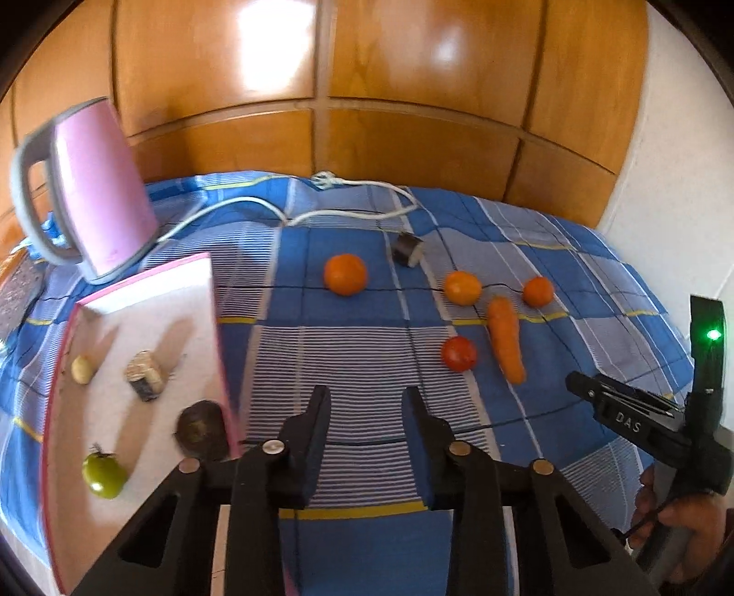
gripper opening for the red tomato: 28 mm.
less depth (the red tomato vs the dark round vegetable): The dark round vegetable.
